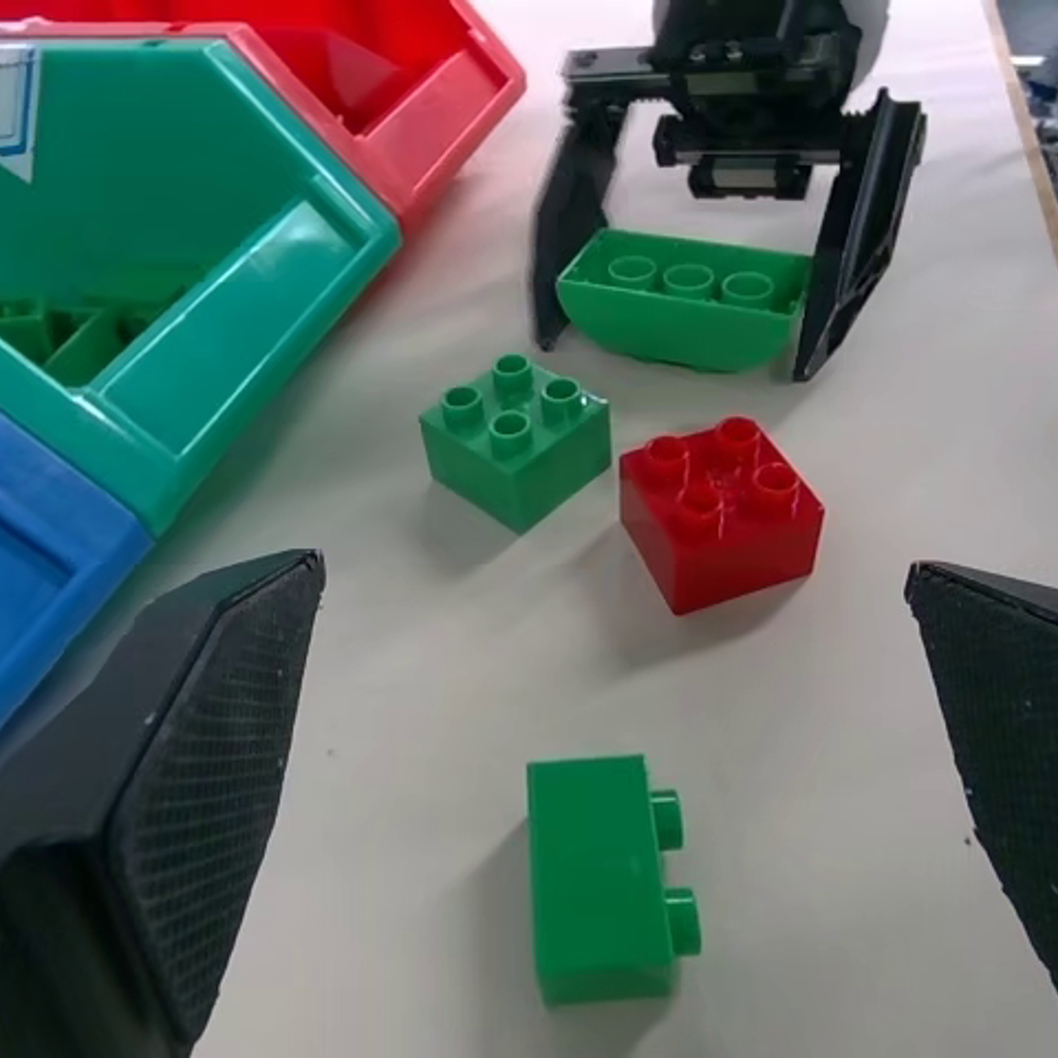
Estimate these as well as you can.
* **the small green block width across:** 2 centimeters
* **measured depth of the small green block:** 13 centimeters
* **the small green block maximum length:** 4 centimeters
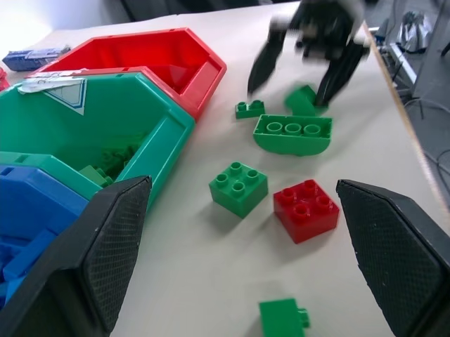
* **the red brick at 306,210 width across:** 4 centimeters
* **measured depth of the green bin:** 23 centimeters
